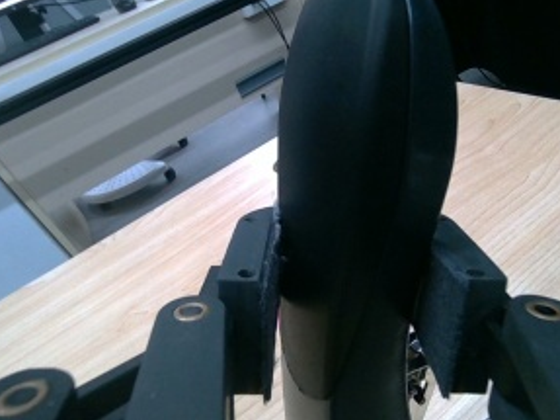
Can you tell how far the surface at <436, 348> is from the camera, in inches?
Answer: 3.2
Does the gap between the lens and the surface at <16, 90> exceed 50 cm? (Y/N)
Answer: Y
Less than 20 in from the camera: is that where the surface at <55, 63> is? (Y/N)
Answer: N
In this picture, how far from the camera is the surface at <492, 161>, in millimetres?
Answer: 412
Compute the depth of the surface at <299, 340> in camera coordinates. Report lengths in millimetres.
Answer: 98
